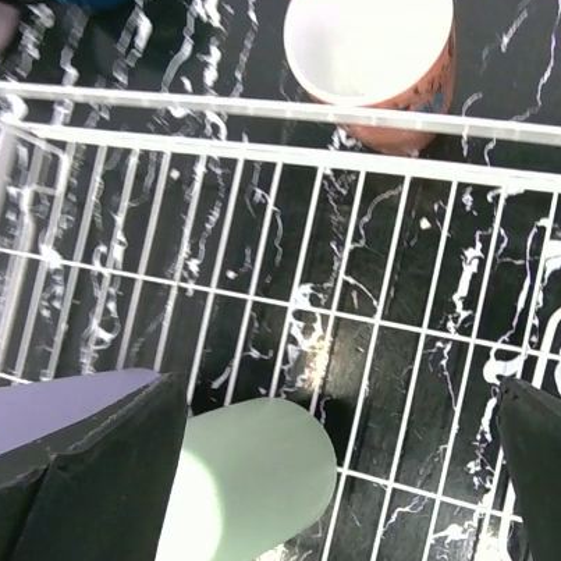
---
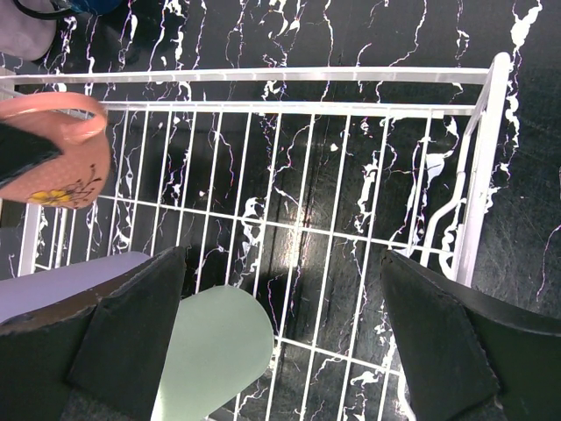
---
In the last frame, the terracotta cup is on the left.
